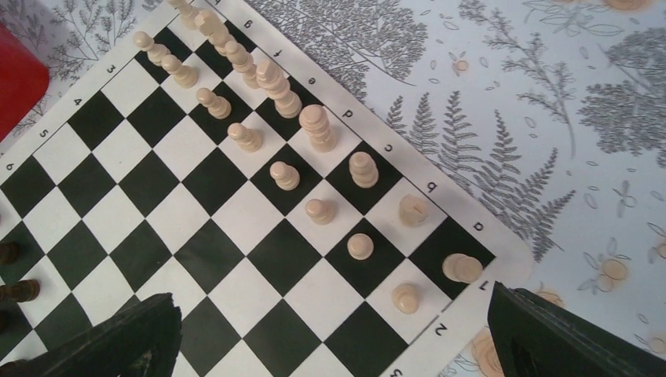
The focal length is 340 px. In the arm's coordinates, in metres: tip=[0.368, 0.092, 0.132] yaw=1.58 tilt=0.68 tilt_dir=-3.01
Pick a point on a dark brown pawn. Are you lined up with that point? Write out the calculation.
Dark brown pawn: at (8, 247)
Going straight down, the gripper lands at: (362, 289)
Offset right in the picture ≈ -0.263 m
Offset up in the picture ≈ 0.027 m
Picture right, in the arm's axes = (cos(yaw), sin(yaw)) = (cos(1.58), sin(1.58)) = (-0.009, 1.000)
Picture up, in the arm's axes = (-sin(yaw), cos(yaw)) = (-1.000, -0.009)
Move = offset right × picture right + offset up × picture up = -0.263 × (-0.009, 1.000) + 0.027 × (-1.000, -0.009) = (-0.025, -0.263) m
Target = tip + move = (0.368, 0.092) + (-0.025, -0.263) = (0.343, -0.171) m
Length of the move = √((-0.025)² + (-0.263)²) = 0.264 m
Lined up (within 0.02 m)? 0.264 ≥ 0.02, so no
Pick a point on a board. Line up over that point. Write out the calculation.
Board: at (146, 211)
Going straight down, the gripper lands at: (362, 289)
Offset right in the picture ≈ -0.157 m
Offset up in the picture ≈ 0.052 m
Picture right, in the arm's axes = (cos(yaw), sin(yaw)) = (cos(1.58), sin(1.58)) = (-0.009, 1.000)
Picture up, in the arm's axes = (-sin(yaw), cos(yaw)) = (-1.000, -0.009)
Move = offset right × picture right + offset up × picture up = -0.157 × (-0.009, 1.000) + 0.052 × (-1.000, -0.009) = (-0.051, -0.157) m
Target = tip + move = (0.368, 0.092) + (-0.051, -0.157) = (0.317, -0.065) m
Length of the move = √((-0.051)² + (-0.157)²) = 0.165 m
Lined up before moving (within 0.02 m)? 0.165 ≥ 0.02, so no
